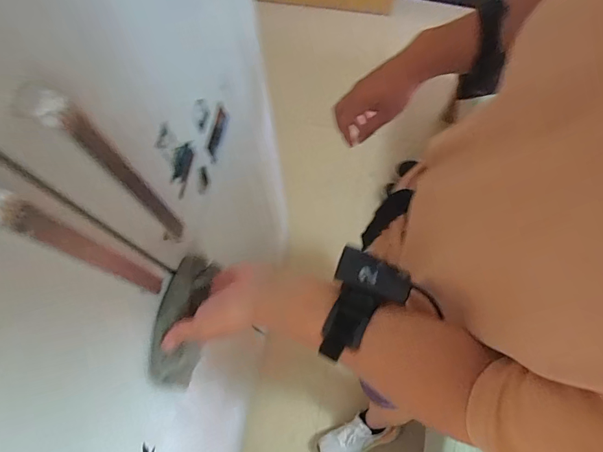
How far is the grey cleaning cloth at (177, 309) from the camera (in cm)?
41.0
